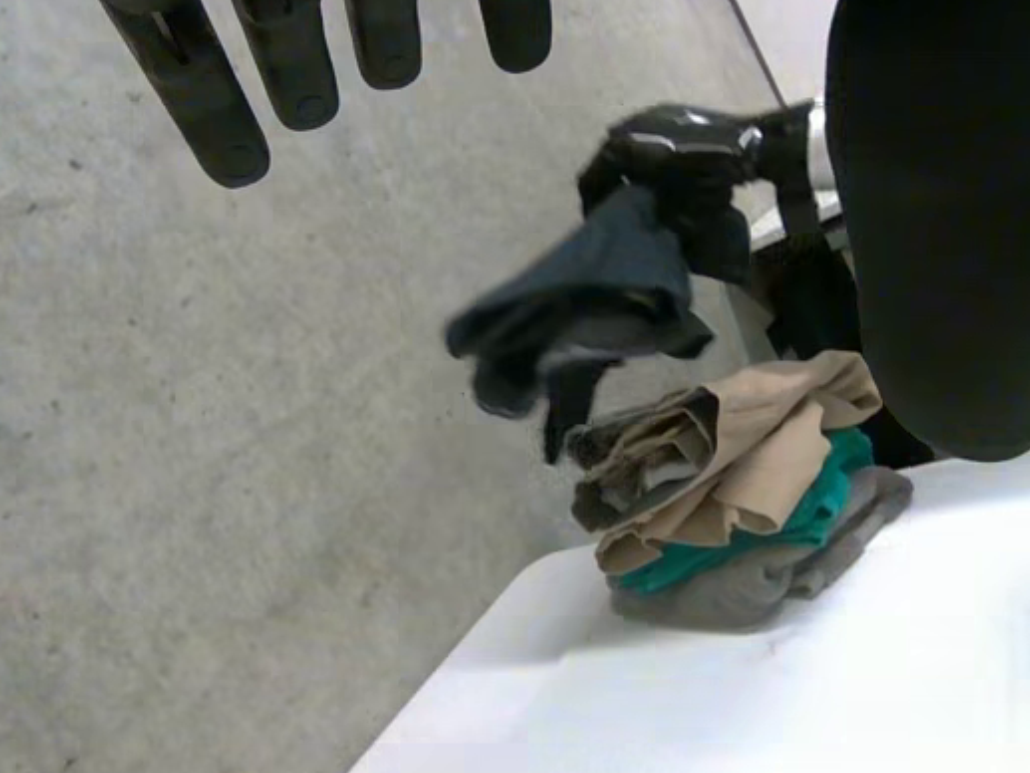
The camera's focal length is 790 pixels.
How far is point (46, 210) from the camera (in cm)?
66.2
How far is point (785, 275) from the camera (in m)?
1.854
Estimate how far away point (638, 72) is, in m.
1.764
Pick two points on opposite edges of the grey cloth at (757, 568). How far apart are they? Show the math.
Actual size ≈ 24.3 cm
Edges: (640, 620), (908, 503)
Size in the image = sqrt((908 - 640)^2 + (620 - 503)^2) = 292 px
